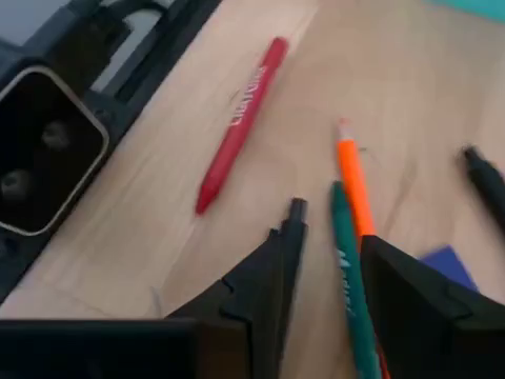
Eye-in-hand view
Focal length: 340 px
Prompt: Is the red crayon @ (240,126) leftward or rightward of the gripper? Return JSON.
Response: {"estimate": "left"}

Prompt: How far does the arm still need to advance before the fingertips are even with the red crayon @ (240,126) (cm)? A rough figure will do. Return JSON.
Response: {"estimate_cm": 4}

